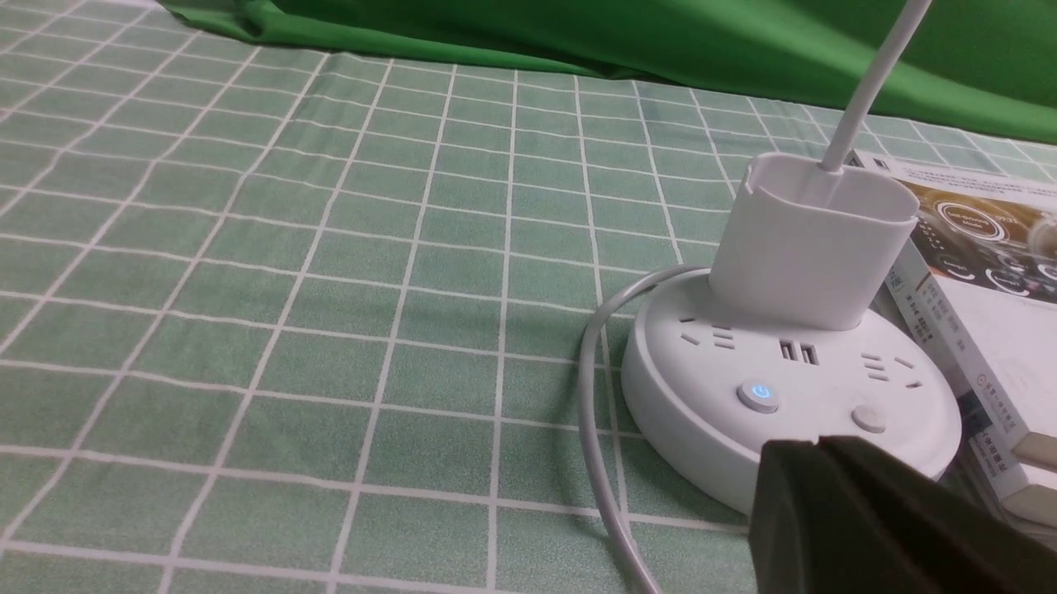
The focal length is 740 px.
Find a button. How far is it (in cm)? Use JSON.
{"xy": [757, 394], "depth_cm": 28.8}
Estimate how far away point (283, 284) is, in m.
0.364
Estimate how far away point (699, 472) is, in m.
0.285
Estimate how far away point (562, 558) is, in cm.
26.3
